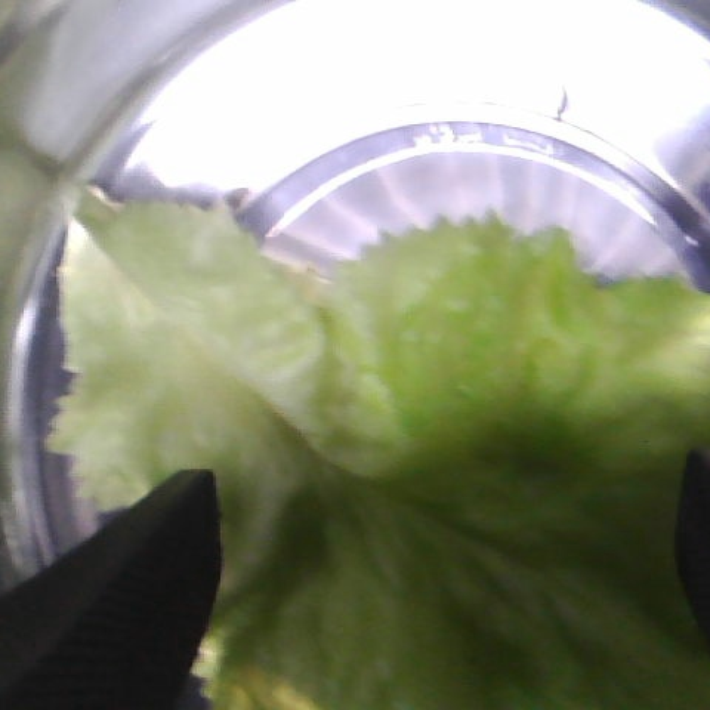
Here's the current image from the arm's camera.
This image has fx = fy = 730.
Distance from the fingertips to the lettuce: 0.5 in.
